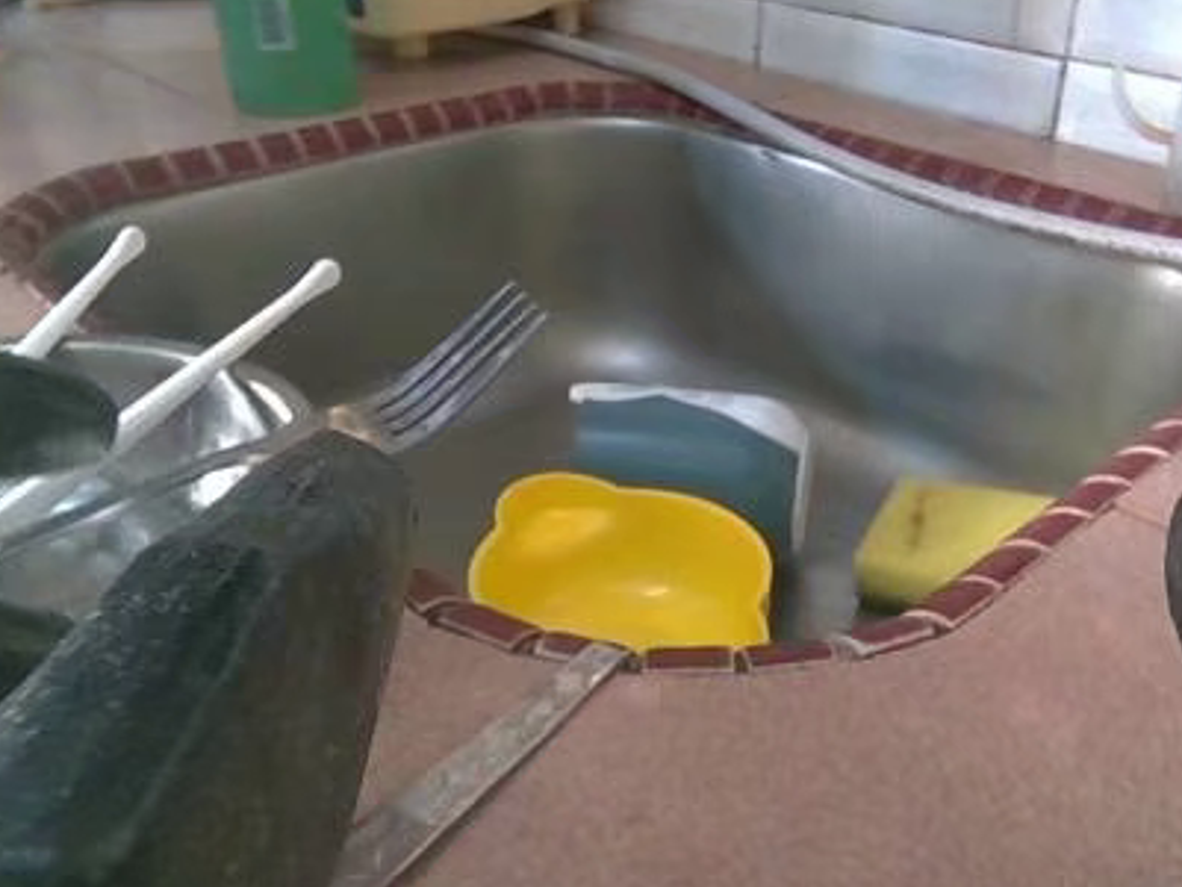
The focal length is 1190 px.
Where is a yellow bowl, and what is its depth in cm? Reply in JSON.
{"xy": [582, 555], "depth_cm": 46.5}
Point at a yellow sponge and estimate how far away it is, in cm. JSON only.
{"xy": [935, 526], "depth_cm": 49.9}
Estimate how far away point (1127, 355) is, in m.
0.455
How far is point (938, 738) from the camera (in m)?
0.209
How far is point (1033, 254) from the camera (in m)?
0.473
